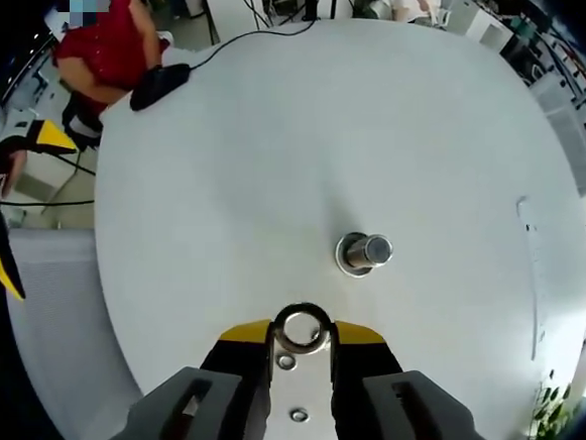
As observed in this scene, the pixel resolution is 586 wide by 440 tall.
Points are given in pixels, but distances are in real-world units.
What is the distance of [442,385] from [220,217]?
310mm

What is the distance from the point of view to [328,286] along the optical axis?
0.581ft

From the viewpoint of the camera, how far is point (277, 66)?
0.785 ft

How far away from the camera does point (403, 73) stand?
0.231 meters

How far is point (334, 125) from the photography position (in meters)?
0.211

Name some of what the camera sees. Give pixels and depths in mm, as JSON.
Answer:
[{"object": "matte white table", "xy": [265, 165], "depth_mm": 205}, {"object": "single upright bolt", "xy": [366, 251], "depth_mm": 116}, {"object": "large steel washer", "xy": [304, 328], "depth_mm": 170}]

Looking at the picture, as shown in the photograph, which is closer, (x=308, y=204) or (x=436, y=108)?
(x=308, y=204)

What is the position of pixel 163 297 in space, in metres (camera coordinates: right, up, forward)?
(-0.134, -0.078, 0.182)

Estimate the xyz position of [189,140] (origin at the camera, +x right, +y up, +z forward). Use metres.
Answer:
(-0.121, 0.094, 0.219)

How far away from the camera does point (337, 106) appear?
0.217 metres

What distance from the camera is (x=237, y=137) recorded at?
0.214 metres

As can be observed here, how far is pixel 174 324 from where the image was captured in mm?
175

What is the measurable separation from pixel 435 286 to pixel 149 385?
0.346m

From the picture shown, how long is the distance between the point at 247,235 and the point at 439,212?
0.194 metres

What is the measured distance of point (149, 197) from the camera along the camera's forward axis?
207 millimetres

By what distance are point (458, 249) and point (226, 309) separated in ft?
0.793

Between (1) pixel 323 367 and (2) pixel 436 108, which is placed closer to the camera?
(1) pixel 323 367
